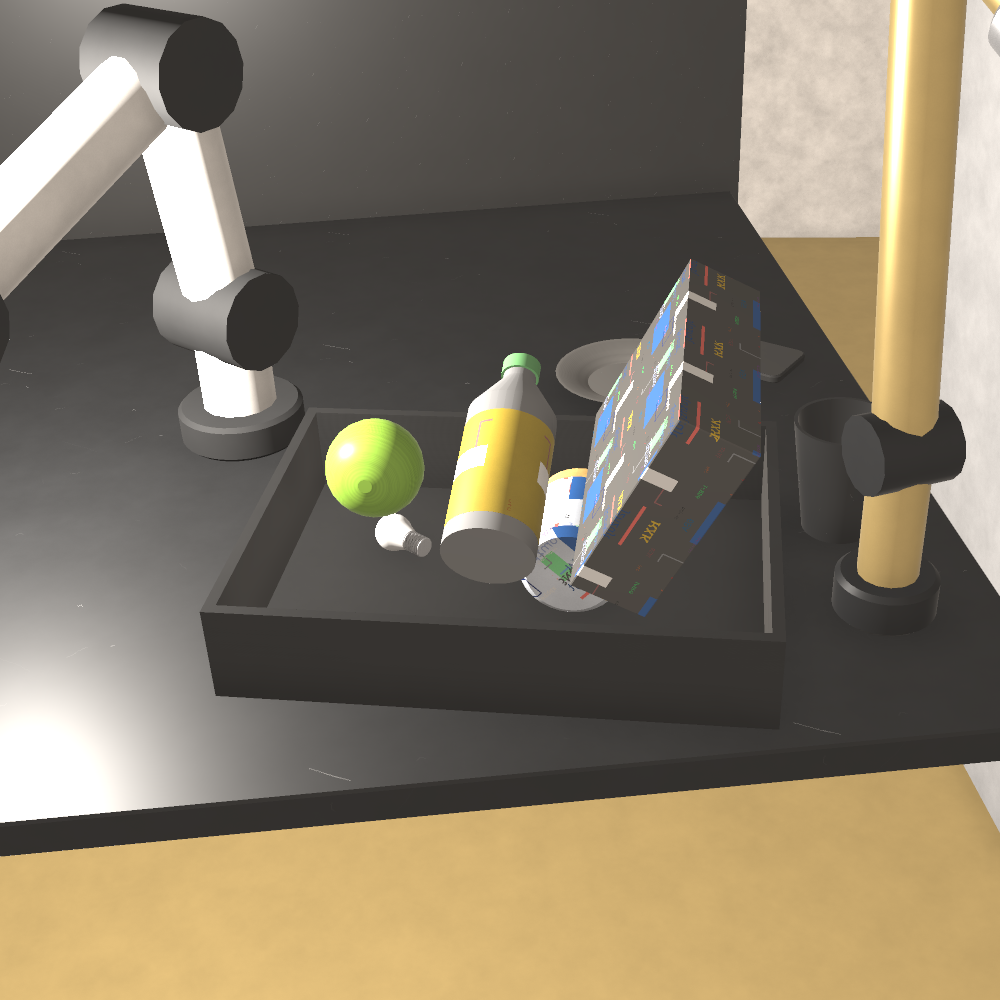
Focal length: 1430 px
What's the length of the vector from the bulb at column 401, row 536 to the box at column 671, row 440, in centimetres? 31.6
Measure the spot at pixel column 567, row 460 to the bottle at column 501, row 478, straight line. Give it in centimetres. 20.8
From where this photo was taken, how far away is the bulb at column 401, row 536, in centimetres? 115.5
